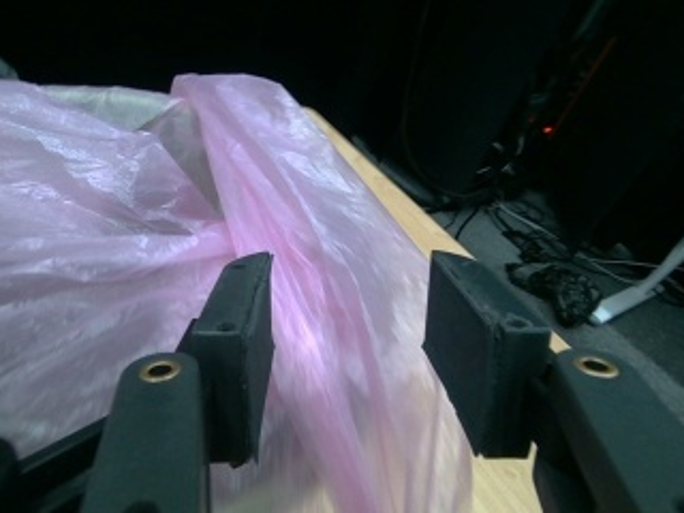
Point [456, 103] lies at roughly 1.61 meters from the camera.
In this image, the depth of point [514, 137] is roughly 1.86 meters.
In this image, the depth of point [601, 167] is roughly 1.67 meters.
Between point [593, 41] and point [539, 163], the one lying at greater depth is point [539, 163].
